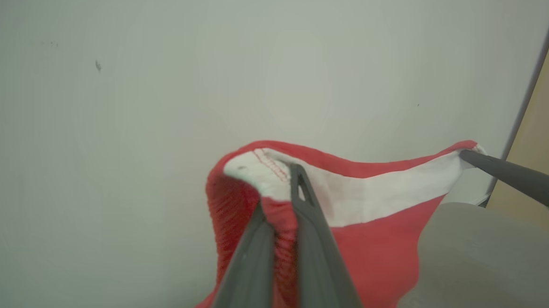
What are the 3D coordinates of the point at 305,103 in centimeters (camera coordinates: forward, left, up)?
(34.4, -4.8, 7.7)

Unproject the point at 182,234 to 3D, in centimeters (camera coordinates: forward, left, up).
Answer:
(29.7, 12.1, -10.6)

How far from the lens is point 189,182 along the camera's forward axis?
11.28 inches

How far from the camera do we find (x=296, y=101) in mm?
335

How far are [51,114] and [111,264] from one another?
0.176 m

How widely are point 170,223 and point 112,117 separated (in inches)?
5.47

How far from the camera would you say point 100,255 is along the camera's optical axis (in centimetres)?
25.5

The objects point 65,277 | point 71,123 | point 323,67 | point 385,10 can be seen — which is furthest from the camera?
point 385,10

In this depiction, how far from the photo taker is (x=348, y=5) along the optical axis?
1.123 ft

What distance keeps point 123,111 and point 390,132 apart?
45.5 cm

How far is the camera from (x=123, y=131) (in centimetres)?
24.2

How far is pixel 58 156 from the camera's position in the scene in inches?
8.62

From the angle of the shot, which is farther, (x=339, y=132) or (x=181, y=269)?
(x=339, y=132)

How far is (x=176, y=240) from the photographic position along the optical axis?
29.4 cm

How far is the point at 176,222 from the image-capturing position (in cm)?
28.9

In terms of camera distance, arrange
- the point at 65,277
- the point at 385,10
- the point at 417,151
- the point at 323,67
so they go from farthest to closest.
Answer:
the point at 417,151
the point at 385,10
the point at 323,67
the point at 65,277

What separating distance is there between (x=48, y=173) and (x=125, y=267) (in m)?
0.137

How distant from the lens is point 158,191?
271 millimetres

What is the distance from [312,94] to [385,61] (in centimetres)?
17.4

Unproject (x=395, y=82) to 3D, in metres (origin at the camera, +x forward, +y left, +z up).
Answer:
(0.434, -0.237, 0.141)

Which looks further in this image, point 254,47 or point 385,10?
point 385,10

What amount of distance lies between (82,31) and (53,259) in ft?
0.768

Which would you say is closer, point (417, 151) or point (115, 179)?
point (115, 179)
